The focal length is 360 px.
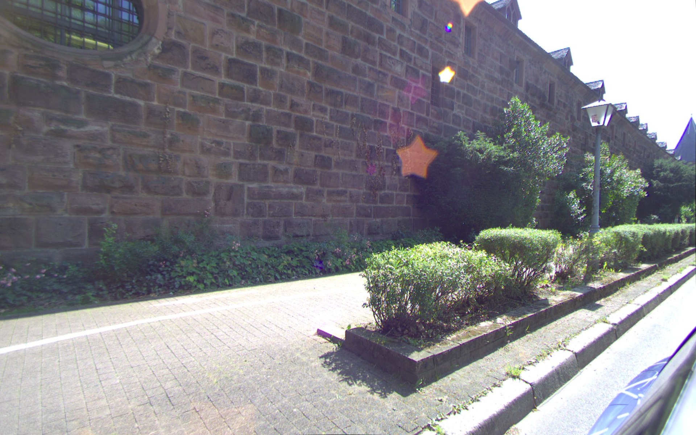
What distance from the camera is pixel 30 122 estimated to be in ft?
17.4

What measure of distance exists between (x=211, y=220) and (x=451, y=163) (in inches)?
281

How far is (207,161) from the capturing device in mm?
7048

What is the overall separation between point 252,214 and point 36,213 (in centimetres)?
353

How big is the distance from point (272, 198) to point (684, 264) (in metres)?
10.9

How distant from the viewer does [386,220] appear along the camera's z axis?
10.5 meters

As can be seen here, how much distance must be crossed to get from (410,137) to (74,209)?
8525 mm

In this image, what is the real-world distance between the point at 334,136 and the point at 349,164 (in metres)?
0.84

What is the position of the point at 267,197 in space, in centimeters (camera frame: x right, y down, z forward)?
(-166, -34, 792)

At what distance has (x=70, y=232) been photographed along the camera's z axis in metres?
5.62

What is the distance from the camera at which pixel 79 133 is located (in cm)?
566

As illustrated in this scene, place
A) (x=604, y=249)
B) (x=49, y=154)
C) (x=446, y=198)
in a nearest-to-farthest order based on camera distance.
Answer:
(x=49, y=154) → (x=604, y=249) → (x=446, y=198)

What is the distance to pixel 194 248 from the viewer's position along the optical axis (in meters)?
6.48

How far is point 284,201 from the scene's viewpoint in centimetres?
825

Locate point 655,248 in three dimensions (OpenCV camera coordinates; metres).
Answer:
(8.22, 0.88, 9.47)

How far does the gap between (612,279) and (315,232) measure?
5949 millimetres

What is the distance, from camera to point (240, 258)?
6.27 metres

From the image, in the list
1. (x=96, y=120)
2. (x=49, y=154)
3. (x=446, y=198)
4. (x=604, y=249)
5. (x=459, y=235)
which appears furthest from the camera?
(x=459, y=235)

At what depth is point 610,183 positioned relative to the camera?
1806cm

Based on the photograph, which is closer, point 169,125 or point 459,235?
point 169,125

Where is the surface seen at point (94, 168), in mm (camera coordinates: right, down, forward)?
(-4052, -705, 5867)

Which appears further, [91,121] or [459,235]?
[459,235]
